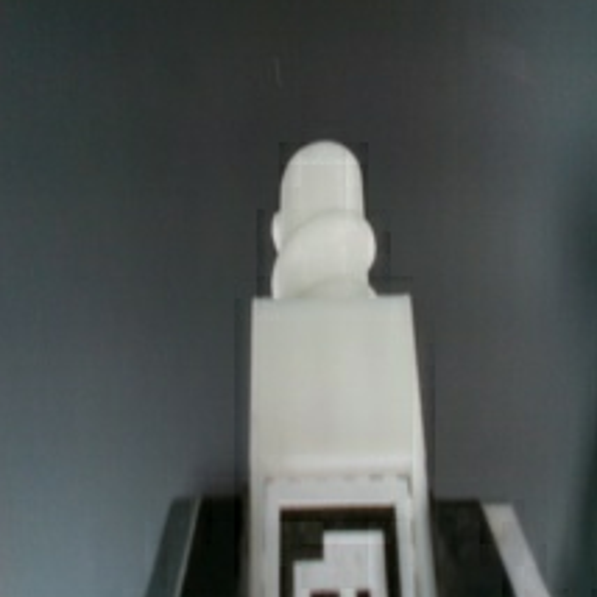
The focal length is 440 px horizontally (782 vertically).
<question>distance from camera to pixel x=82, y=294? Measure in mm. A rough figure will do. Leave out the unit.</question>
<answer>169</answer>
<question>distance from camera to pixel x=325, y=26? Measure in mm. A rough figure will do. Leave out the unit.</question>
<answer>169</answer>
<question>distance from camera to pixel x=492, y=308? Measure in mm. A rough figure will do. Leave out the unit.</question>
<answer>180</answer>
<question>distance from camera to pixel x=232, y=439? Measure in mm. A rough figure will do. Leave out the unit.</question>
<answer>177</answer>
<question>distance from camera to pixel x=196, y=347? Measure in mm. A rough figure will do. Leave out the unit.</question>
<answer>174</answer>
<question>distance from camera to pixel x=241, y=216? Measure in mm. A rough figure will do. Leave out the unit.</question>
<answer>171</answer>
